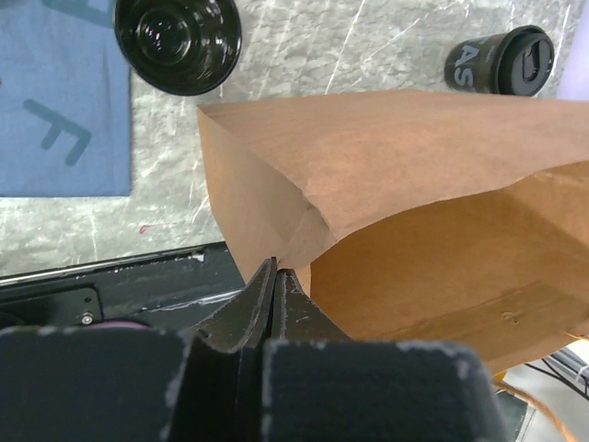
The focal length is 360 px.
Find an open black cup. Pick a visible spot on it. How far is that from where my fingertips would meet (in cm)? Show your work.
Where the fingertips would meet: at (279, 266), depth ≈ 14.9 cm
Open black cup: at (177, 38), depth ≈ 33.3 cm
Ahead = object depth − fingertip depth = 33.3 − 14.9 = 18.4 cm
Right of the fingertips ≈ -10.3 cm
Down from the fingertips ≈ -19.0 cm
Straight-line distance = √(ahead² + right² + down²) = √(18.4² + (-10.3)² + (-19.0)²) = 28.4 cm
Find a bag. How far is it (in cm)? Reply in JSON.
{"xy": [396, 175], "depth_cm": 14.7}
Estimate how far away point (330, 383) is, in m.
0.031
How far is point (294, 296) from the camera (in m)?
0.102
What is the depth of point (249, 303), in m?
0.096
